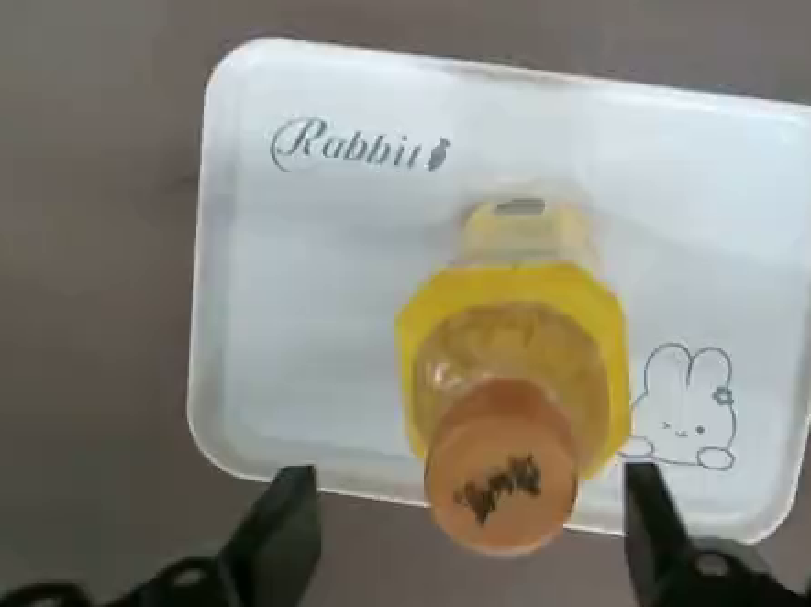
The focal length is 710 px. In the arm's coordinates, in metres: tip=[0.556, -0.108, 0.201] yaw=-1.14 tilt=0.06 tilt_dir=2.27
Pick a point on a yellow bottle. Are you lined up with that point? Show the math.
Yellow bottle: at (514, 332)
Spot straight below the gripper: (475, 482)
Offset right in the image ≈ 0.008 m
Offset up in the image ≈ 0.028 m
Image right, in the arm's axes = (cos(yaw), sin(yaw)) = (cos(-1.14), sin(-1.14)) = (0.418, -0.909)
Image up, in the arm's axes = (-sin(yaw), cos(yaw)) = (0.909, 0.418)
Move = offset right · image right + offset up · image up = 0.008 · (0.418, -0.909) + 0.028 · (0.909, 0.418) = (0.029, 0.004) m
Goal = tip + move = (0.556, -0.108) + (0.029, 0.004) = (0.585, -0.104) m
Length of the move = √(0.029² + 0.004²) = 0.029 m
Lined up (within 0.02 m)? 0.029 ≥ 0.02, so no
